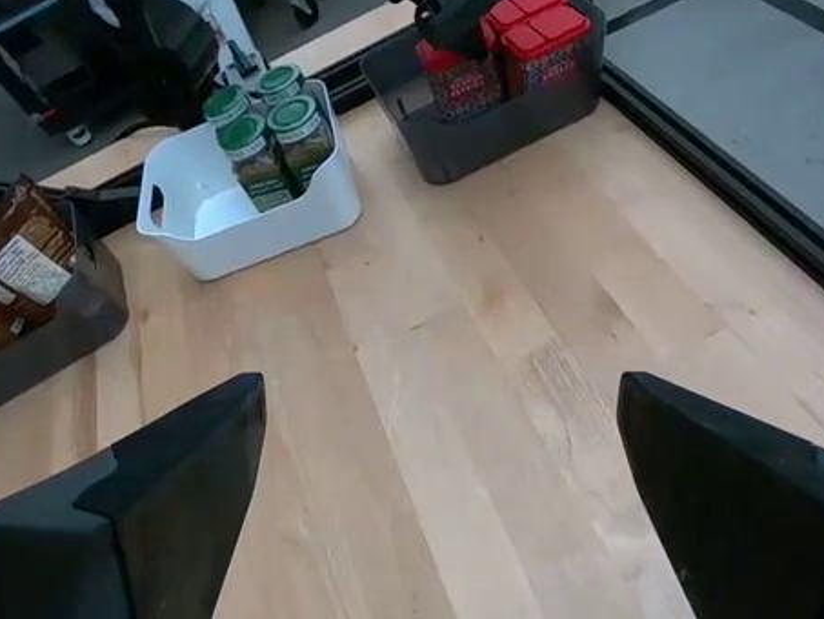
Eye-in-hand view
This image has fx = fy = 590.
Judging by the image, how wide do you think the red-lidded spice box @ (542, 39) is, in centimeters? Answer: 6.7 centimeters.
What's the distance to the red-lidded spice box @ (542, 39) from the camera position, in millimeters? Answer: 480 millimeters.
